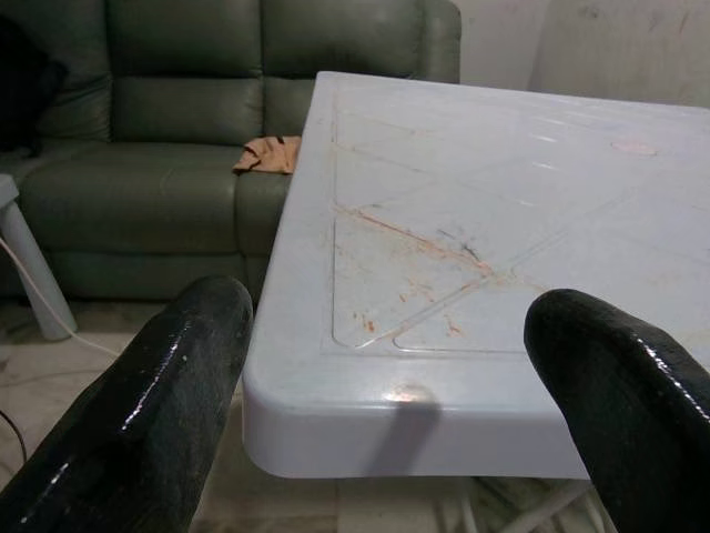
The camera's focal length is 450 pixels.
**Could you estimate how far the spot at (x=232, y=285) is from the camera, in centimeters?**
About 9.5 cm from the camera.

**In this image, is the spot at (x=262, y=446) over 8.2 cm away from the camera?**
Yes

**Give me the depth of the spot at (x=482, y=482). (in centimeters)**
I'd say 94.3 cm.

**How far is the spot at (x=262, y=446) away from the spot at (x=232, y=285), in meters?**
About 0.110 m apart.

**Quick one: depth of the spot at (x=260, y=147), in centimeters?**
127.1 cm or so.

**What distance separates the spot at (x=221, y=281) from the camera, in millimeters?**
Looks like 94 mm.

